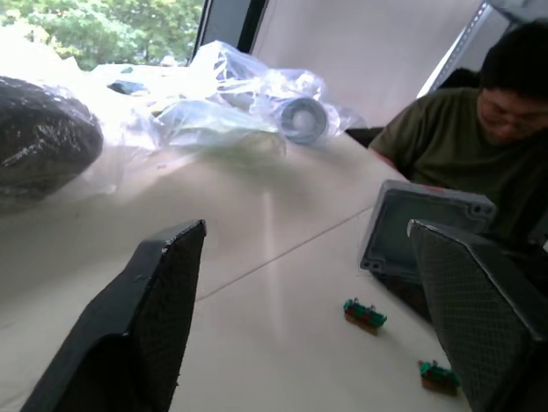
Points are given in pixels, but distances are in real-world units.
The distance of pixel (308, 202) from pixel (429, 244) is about 17.7 inches.
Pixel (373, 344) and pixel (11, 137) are 15.4 inches apart.
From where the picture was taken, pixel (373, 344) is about 14.6 inches away.
